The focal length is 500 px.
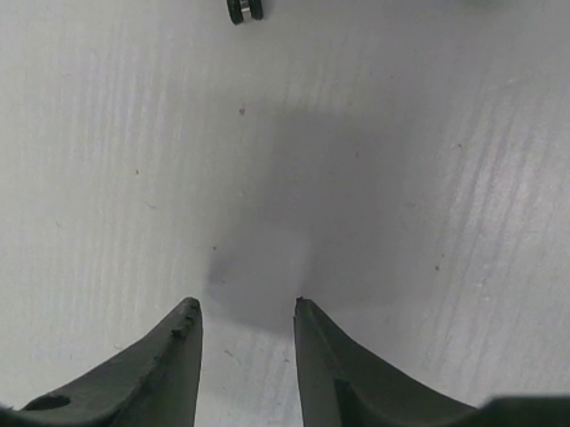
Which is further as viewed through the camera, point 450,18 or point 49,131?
point 49,131

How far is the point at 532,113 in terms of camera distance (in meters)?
0.127

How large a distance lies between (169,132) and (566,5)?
104 mm

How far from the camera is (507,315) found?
0.459 ft

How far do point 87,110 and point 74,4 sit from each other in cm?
3.0

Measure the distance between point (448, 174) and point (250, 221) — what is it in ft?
0.185

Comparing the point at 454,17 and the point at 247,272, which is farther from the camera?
the point at 247,272

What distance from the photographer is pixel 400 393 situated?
7.8cm

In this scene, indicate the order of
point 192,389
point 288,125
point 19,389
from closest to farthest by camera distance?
point 192,389 < point 288,125 < point 19,389

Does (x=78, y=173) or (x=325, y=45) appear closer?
(x=325, y=45)

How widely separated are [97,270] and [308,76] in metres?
0.093

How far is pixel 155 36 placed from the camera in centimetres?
14.1

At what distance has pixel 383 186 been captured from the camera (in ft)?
0.454

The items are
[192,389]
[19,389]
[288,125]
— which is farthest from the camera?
[19,389]

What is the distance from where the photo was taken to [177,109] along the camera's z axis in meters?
0.145

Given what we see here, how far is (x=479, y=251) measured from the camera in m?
0.137

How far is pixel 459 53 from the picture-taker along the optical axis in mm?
127

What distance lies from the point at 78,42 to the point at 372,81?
0.280ft

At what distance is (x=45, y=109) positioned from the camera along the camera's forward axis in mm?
153

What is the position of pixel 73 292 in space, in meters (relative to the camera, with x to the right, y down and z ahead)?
(-0.074, 0.027, 0.168)

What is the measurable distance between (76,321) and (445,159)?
132 millimetres

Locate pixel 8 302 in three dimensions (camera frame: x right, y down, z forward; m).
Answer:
(-0.102, 0.033, 0.175)

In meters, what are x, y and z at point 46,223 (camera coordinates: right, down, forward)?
(-0.080, 0.003, 0.163)
